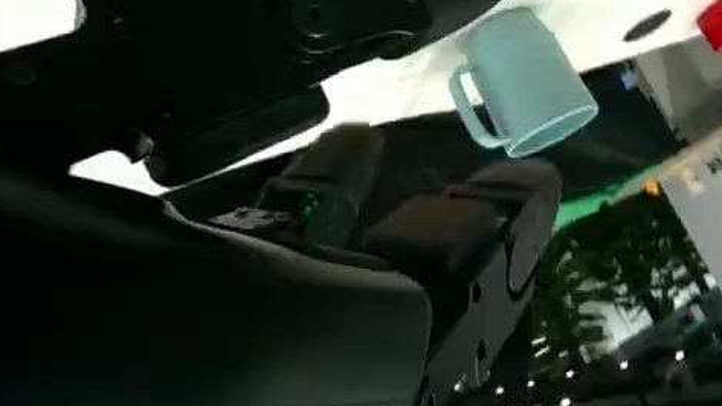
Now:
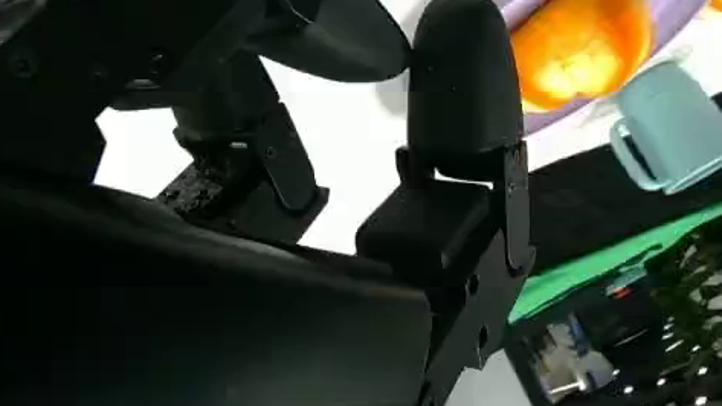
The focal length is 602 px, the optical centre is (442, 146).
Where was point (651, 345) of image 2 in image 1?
[521, 347]
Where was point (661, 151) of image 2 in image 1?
[504, 104]
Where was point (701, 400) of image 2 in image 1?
[565, 402]
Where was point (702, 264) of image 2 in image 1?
[575, 270]
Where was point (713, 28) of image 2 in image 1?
out of view
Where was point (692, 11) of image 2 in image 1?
out of view
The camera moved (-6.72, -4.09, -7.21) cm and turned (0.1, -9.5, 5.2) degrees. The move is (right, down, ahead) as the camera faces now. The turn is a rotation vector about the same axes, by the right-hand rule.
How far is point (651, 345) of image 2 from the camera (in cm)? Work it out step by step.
Match in image 1: (521, 347)
Lens distortion: small
Without the rotation = (521, 347) rotated by (-0.1, 9.5, -5.2) degrees = (645, 343)
Shift in x = 645 − 651 = -6 px, too small to triangulate
Estimated depth ≈ 386.4 cm
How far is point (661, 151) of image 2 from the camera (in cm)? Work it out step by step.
Match in image 1: (504, 104)
Lens distortion: small
Without the rotation = (504, 104) rotated by (-0.1, 9.5, -5.2) degrees = (603, 94)
Shift in x = 603 − 661 = -58 px
Pixels from centre = 603 − 442 = 161 px
Depth = (focal length × move right − pixels from centre × move ahead) / shift = (602 × (-6.72) − 161 × (-7.21)) / (-58) = (-4045.44 − (-1160.81)) / (-58) = -2884.63 / (-58) = 49.7 cm
